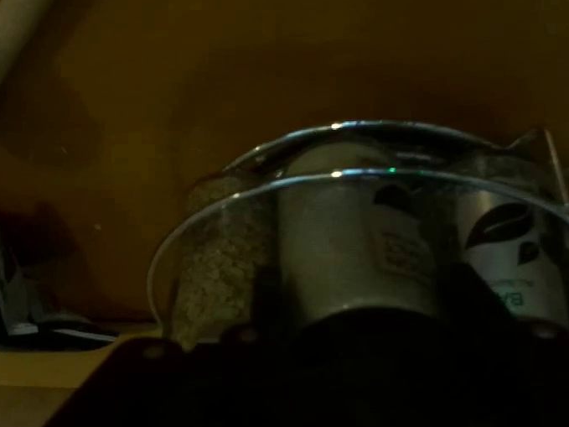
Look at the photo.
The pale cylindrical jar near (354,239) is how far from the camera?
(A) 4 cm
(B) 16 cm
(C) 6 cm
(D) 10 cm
(B) 16 cm
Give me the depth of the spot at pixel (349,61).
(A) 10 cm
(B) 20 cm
(B) 20 cm
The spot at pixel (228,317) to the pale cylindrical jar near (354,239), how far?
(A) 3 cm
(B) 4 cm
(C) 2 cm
(B) 4 cm
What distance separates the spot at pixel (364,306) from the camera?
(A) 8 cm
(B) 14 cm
(B) 14 cm
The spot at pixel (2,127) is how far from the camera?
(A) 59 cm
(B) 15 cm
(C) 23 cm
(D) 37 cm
(C) 23 cm
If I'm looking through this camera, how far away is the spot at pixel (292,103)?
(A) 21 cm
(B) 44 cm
(A) 21 cm
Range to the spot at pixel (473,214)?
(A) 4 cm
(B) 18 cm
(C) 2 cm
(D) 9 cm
(B) 18 cm
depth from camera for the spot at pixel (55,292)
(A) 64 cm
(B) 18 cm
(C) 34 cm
(C) 34 cm
